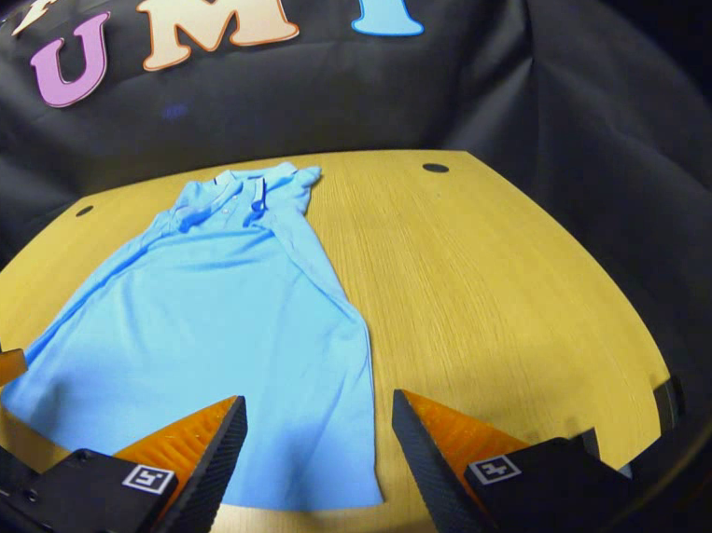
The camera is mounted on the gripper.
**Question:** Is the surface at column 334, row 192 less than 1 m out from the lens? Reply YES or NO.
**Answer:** YES.

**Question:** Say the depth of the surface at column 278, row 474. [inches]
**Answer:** 5.9 in.

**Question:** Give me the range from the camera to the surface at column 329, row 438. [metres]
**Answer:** 0.177 m.

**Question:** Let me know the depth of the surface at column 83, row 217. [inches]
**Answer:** 18.5 in.

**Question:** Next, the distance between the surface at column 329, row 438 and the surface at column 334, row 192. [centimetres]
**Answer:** 40.8 cm.

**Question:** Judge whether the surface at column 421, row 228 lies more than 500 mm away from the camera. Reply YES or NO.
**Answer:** NO.

